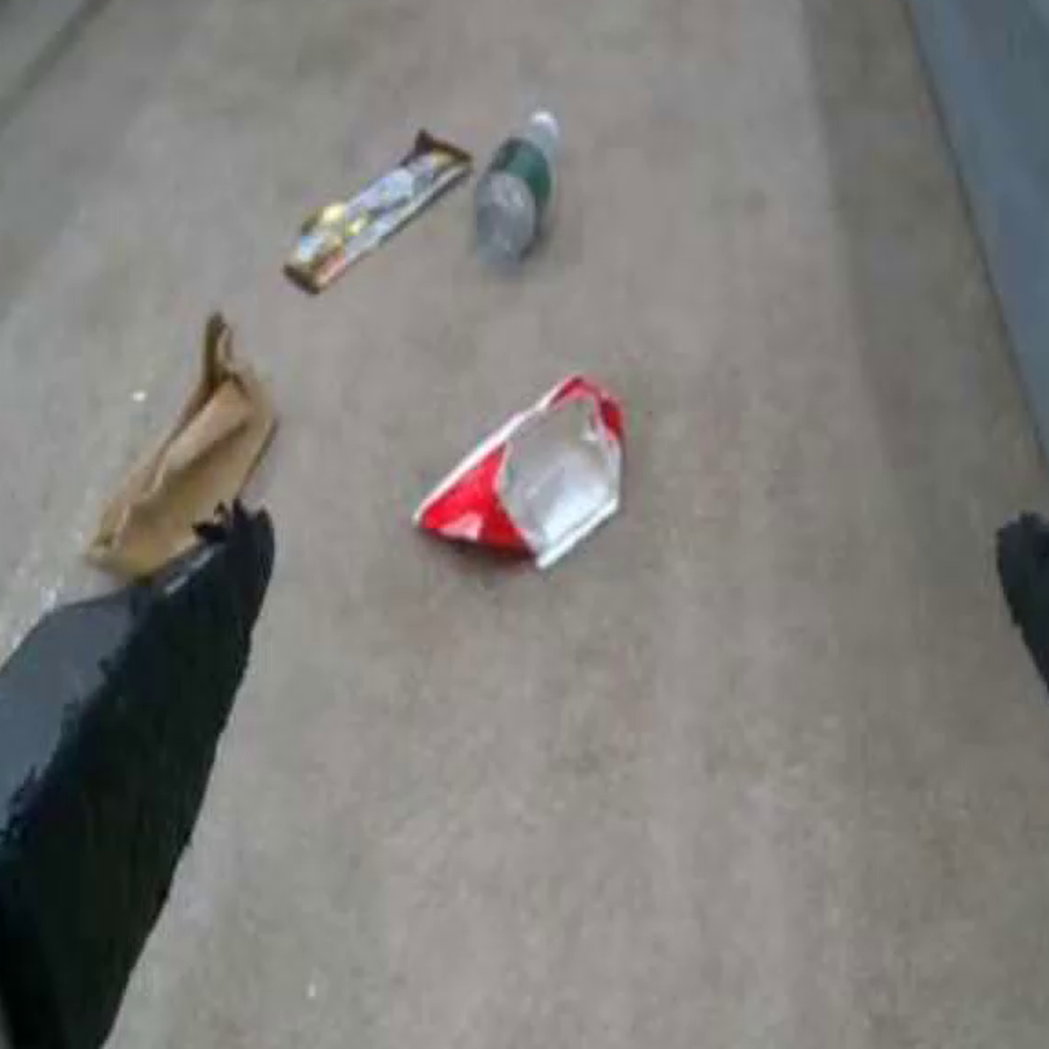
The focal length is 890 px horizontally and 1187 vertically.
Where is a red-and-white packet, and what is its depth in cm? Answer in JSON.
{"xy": [530, 474], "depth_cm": 60.7}
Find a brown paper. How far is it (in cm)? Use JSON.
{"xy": [187, 452], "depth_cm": 63.4}
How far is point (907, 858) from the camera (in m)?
0.483
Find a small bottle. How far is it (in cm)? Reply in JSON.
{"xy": [514, 185], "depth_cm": 78.2}
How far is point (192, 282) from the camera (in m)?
0.841
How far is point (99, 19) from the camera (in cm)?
121.1
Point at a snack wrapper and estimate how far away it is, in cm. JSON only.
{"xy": [377, 214], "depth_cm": 87.5}
